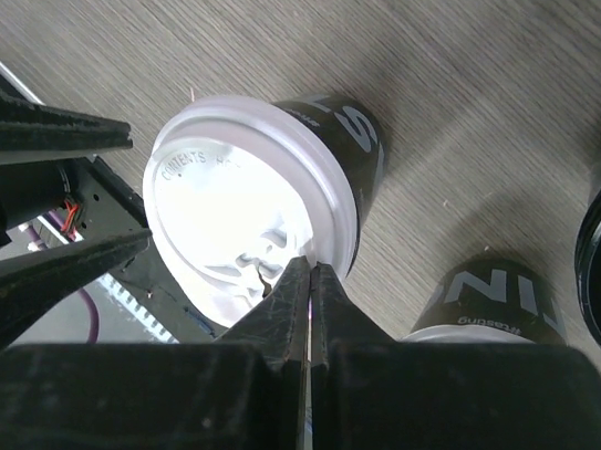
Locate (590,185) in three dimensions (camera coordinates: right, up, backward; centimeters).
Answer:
(13.8, 1.9, -19.9)

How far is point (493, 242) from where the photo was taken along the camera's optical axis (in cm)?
23.5

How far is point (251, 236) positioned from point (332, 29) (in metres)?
0.129

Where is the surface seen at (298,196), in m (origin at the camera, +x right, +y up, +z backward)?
(-0.001, 0.009, -0.130)

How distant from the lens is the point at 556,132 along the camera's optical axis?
0.197 meters

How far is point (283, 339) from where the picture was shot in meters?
0.081

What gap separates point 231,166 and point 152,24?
0.182 m

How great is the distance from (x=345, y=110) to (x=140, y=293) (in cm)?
28.3

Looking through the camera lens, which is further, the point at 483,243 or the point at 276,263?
the point at 483,243

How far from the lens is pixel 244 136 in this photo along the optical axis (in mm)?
134

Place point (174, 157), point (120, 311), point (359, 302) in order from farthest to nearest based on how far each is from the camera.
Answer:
point (120, 311)
point (359, 302)
point (174, 157)

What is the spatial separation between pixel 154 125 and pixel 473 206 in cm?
21.8

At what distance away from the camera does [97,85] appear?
0.313 m

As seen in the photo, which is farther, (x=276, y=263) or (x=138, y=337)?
(x=138, y=337)

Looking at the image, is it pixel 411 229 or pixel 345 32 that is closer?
pixel 345 32

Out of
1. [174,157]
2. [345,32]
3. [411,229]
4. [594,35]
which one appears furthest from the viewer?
[411,229]

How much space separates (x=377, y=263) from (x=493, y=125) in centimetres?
10.9

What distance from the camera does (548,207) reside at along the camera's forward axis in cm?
21.3

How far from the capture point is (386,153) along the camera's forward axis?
23.7 centimetres

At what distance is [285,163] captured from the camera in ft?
0.432

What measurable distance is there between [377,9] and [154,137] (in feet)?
0.592

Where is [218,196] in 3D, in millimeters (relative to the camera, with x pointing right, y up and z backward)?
(-28, 10, -151)

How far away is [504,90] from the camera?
19.9 cm
